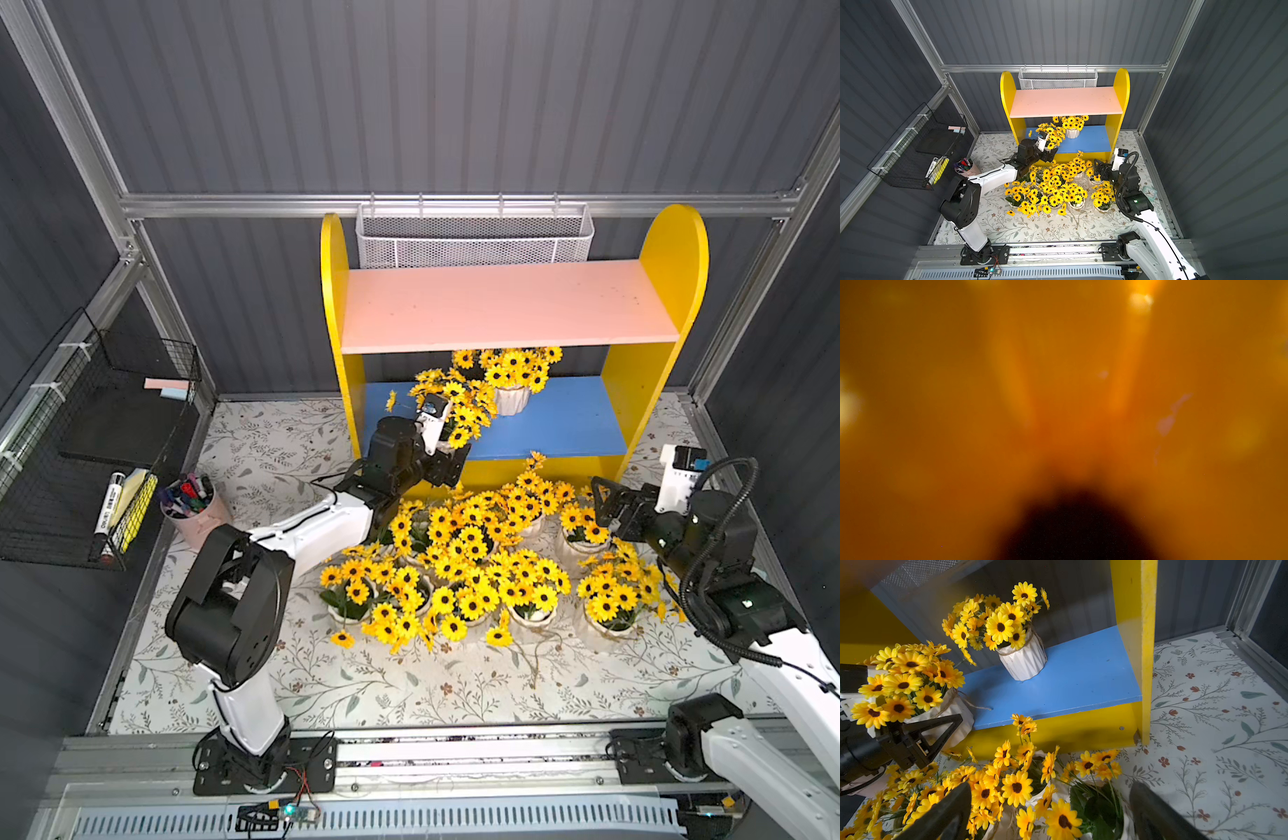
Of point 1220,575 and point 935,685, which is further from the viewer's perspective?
point 1220,575

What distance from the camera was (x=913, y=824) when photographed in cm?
6.0

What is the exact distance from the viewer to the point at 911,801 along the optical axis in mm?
234

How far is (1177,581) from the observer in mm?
422

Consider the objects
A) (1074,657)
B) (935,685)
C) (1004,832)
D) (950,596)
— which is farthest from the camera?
(950,596)

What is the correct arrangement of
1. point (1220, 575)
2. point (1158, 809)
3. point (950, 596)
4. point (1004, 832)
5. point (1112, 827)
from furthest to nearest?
point (950, 596) > point (1220, 575) > point (1004, 832) > point (1112, 827) > point (1158, 809)

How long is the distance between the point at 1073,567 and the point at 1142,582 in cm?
37.0

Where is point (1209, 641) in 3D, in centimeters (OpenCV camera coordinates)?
(37.1, -14.2, 44.6)

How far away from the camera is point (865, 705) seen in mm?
186

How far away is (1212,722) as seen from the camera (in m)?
0.326

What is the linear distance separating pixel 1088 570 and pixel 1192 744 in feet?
1.422

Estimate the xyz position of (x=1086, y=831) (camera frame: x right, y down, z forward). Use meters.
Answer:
(0.028, 0.155, 0.211)

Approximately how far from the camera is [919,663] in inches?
8.81

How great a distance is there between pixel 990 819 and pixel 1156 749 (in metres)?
0.304

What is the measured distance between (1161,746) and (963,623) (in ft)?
1.344

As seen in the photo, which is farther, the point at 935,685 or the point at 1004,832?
the point at 1004,832

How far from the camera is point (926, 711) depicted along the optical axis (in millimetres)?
251

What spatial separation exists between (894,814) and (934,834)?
35.5cm

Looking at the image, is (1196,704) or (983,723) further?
(1196,704)

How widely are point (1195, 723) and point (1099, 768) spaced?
242 mm

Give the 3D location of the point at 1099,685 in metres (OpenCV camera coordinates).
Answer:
(0.058, -0.022, 0.280)

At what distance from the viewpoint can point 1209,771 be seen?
28.3 centimetres

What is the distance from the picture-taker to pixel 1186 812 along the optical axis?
262 millimetres
